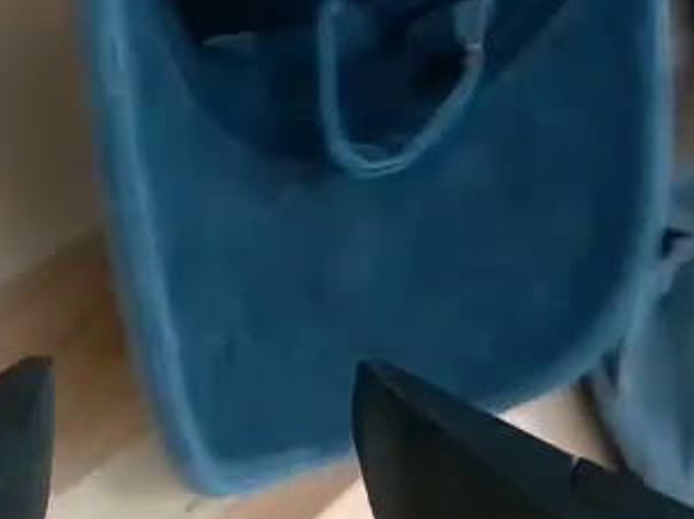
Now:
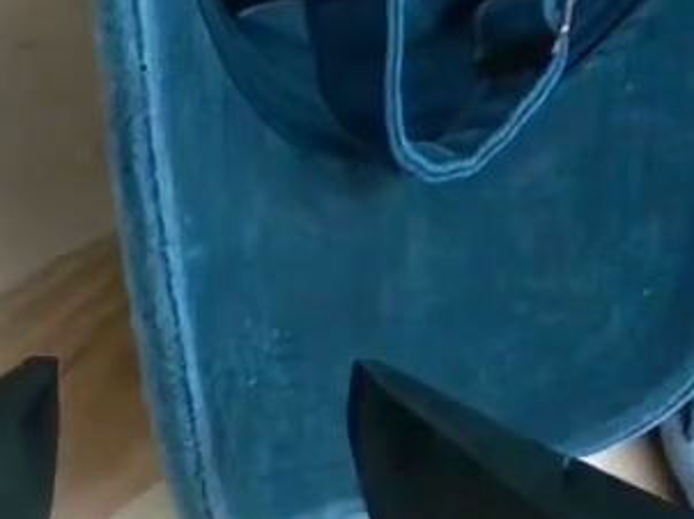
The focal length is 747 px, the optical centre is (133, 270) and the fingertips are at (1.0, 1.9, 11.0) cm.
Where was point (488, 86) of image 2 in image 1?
[418, 94]
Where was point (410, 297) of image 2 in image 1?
[353, 268]
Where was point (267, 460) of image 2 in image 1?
[241, 415]
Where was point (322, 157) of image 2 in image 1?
[276, 158]
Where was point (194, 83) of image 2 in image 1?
[162, 107]
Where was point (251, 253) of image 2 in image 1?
[217, 238]
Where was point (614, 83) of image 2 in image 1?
[528, 89]
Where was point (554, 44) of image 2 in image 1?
[466, 59]
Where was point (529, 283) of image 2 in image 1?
[456, 256]
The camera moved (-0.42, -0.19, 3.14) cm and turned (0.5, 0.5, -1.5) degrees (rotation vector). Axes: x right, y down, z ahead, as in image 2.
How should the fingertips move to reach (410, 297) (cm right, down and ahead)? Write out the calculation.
In image 1: (353, 268)
Lens distortion: small
Corrected for the turn = (353, 268) rotated by (-0.5, -0.5, 1.5) degrees = (346, 280)
Shift in x = 346 - 410 = -64 px
Pixels from centre = 346 - 133 = 213 px
Depth = (focal length * move right - pixels from centre * move ahead) / shift = (747 * (-0.42) - 213 * 3.14) / (-64) = (-313.74 - 668.82) / (-64) = -982.56 / (-64) = 15.4 cm
Right of the camera = (x - centre x) * depth / focal length = (410 - 133) * 15.4 / 747 = 5.7 cm
Down from the camera = (y - centre y) * depth / focal length = (297 - 270) * 15.4 / 747 = 0.6 cm
From the fingertips = (right, down, depth) - fingertips = (5.7, 0.6, 15.4) - (1.0, 1.9, 11.0) = (4.7, -1.3, 4.4) cm
Is that point where the fingertips would close? no
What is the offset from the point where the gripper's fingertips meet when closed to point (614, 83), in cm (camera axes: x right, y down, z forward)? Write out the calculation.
In image 1: (528, 89)
Lens distortion: small
Corrected for the turn = (528, 89) rotated by (-0.5, -0.5, 1.5) degrees = (523, 107)
Shift in x = 523 - 614 = -91 px
Pixels from centre = 523 - 133 = 390 px
Depth = (focal length * move right - pixels from centre * move ahead) / shift = (747 * (-0.42) - 390 * 3.14) / (-91) = (-313.74 - 1224.6) / (-91) = -1538.34 / (-91) = 16.9 cm
Right of the camera: about 11.1 cm
Down from the camera: about -4.3 cm
From the fingertips = (right, down, depth) - fingertips = (11.1, -4.3, 16.9) - (1.0, 1.9, 11.0) = (10.1, -6.2, 5.9) cm
Is that point where the fingertips would close? no
